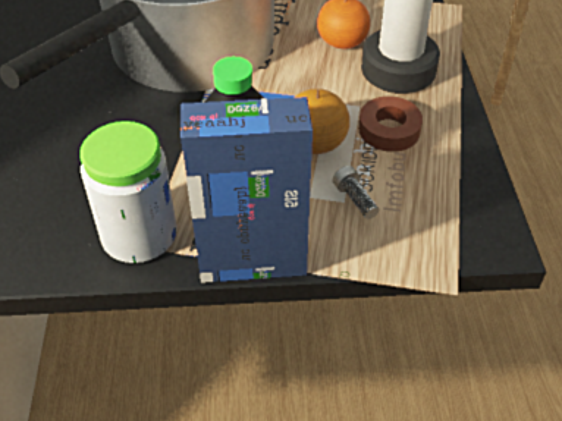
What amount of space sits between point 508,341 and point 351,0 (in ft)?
2.99

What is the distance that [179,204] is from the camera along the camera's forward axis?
694 mm

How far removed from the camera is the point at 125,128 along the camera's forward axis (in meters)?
0.60

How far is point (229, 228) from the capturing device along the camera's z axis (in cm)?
58.3

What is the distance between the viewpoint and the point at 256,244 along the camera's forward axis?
601 mm

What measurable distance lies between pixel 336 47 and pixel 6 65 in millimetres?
384

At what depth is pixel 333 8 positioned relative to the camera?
81.1 cm

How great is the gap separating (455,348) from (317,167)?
86.7 centimetres

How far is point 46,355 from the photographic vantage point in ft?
4.80

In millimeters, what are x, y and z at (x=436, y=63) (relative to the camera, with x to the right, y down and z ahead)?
(169, -160, 784)

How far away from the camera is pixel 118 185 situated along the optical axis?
571 mm

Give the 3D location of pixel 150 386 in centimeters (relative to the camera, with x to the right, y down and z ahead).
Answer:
(-25.0, 33.5, 142.0)

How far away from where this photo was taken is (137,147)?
1.908 feet

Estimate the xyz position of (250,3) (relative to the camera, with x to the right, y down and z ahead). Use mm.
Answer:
(-32, -216, 747)

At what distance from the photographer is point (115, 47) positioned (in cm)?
80.3
